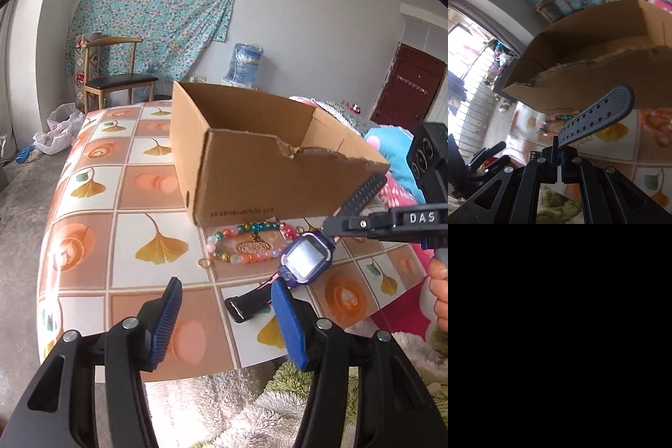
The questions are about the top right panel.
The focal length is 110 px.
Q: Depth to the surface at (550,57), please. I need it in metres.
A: 0.286 meters.
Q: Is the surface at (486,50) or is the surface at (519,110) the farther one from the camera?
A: The surface at (486,50).
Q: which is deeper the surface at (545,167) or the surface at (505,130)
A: The surface at (505,130).
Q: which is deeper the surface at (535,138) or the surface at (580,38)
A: The surface at (580,38).
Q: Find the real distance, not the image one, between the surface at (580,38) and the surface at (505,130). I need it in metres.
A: 1.495 meters.
